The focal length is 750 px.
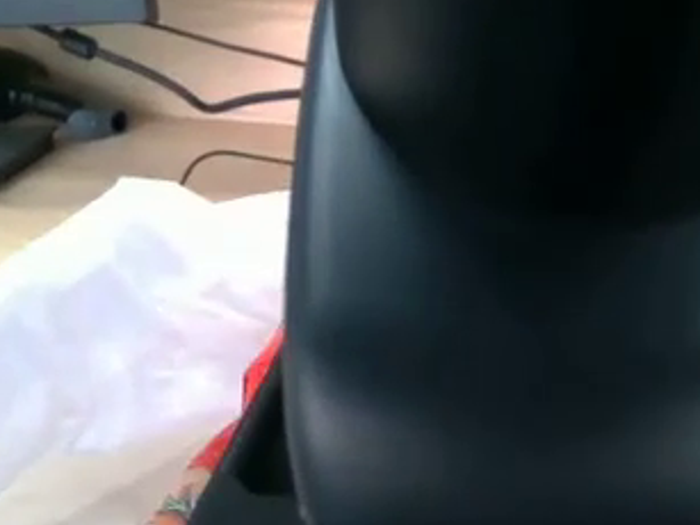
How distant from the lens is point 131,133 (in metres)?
0.55

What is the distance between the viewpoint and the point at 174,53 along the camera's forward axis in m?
0.53

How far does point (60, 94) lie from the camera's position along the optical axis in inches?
22.67

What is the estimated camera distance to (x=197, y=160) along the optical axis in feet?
1.57

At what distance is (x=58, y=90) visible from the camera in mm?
580
